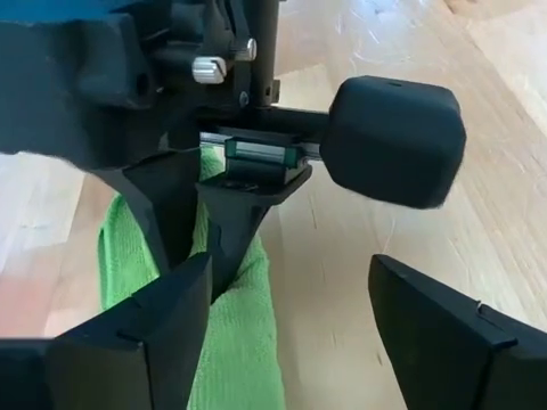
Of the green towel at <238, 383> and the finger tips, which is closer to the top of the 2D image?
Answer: the finger tips
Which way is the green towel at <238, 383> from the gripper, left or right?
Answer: left
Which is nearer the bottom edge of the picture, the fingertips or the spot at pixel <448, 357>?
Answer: the spot at pixel <448, 357>
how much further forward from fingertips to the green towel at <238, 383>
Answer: 2.3 cm
